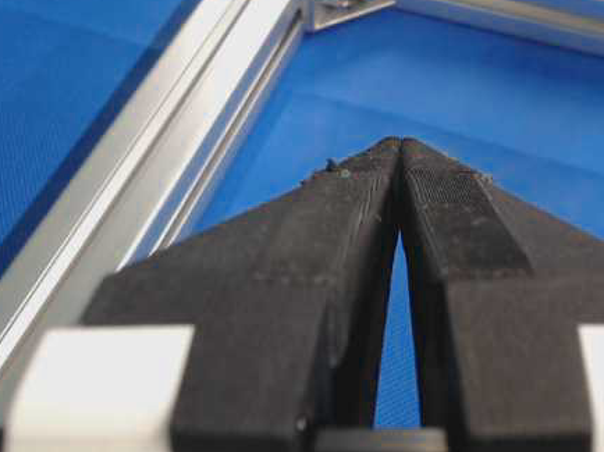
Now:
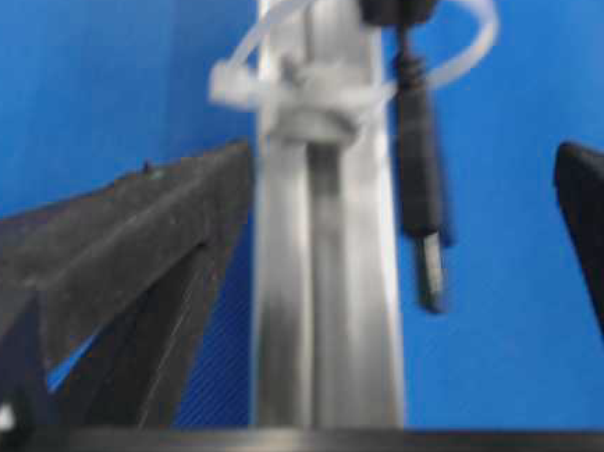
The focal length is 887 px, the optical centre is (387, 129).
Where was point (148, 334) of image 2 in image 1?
on the gripper
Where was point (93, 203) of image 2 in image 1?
on the gripper
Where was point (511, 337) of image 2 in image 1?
out of view
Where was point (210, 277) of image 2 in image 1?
on the gripper
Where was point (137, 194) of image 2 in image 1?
on the gripper
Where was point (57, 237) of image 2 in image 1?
on the gripper
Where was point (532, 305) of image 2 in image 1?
out of view
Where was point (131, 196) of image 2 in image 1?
on the gripper
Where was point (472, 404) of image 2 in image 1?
out of view
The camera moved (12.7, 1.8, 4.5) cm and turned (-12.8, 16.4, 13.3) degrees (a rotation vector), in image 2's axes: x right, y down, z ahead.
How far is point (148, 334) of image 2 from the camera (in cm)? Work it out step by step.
In image 1: it moves with the camera, so can't triangulate
Depth by eye ≈ 12.2 cm
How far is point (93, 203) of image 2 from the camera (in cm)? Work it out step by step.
In image 1: it moves with the camera, so can't triangulate
Depth by eye ≈ 10.5 cm
